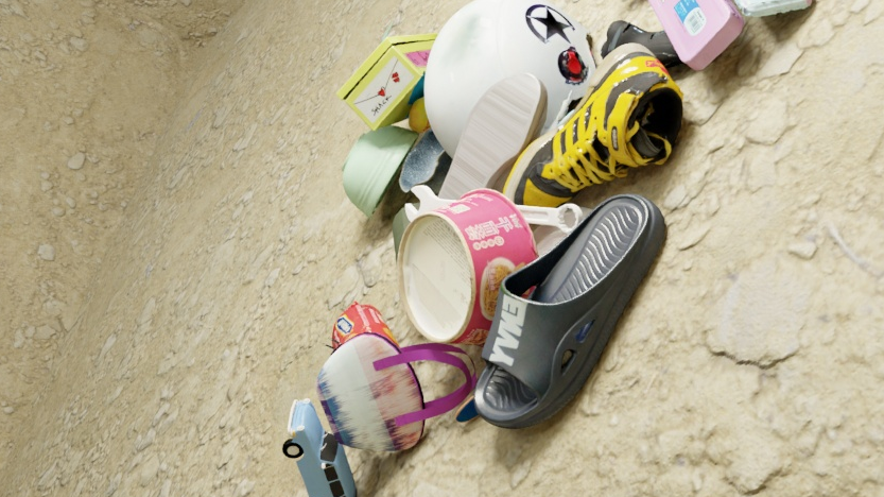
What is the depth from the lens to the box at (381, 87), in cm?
146.9
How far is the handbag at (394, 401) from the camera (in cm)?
106.4
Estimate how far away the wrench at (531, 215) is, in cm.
108.2
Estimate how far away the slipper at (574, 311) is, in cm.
93.5
